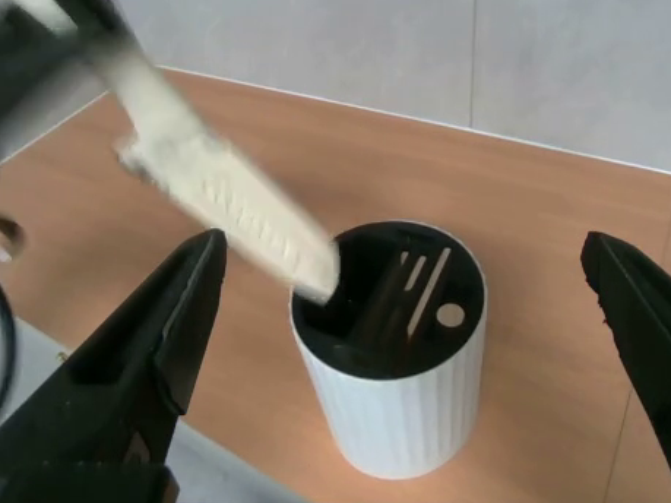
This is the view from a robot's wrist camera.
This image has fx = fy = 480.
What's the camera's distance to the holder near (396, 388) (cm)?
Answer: 32.7 cm
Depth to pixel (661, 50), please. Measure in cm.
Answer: 52.5 cm
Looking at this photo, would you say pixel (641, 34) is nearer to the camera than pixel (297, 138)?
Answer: Yes
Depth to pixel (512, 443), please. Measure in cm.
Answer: 46.0 cm
